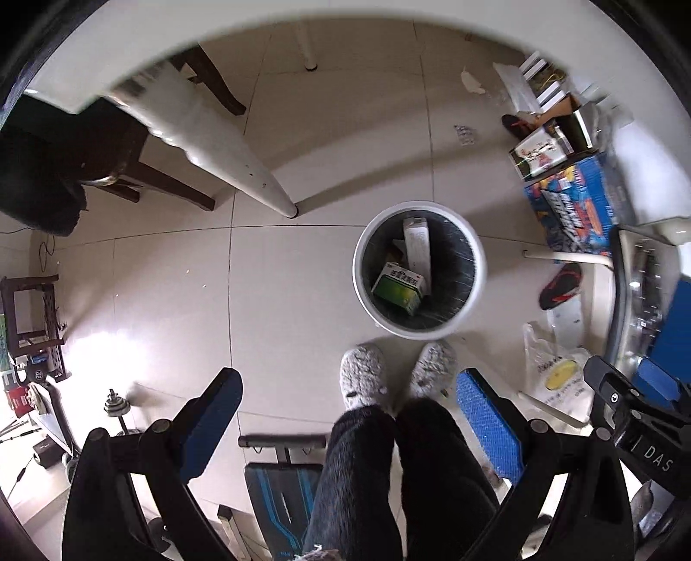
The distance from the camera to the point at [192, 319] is 29.7 inches.
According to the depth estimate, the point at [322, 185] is 28.0 inches from the camera.
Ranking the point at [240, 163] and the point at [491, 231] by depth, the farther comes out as the point at [491, 231].
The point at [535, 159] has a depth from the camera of 22.5 inches.
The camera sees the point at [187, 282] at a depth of 29.4 inches.
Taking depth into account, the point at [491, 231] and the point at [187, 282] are 38.1 inches apart.
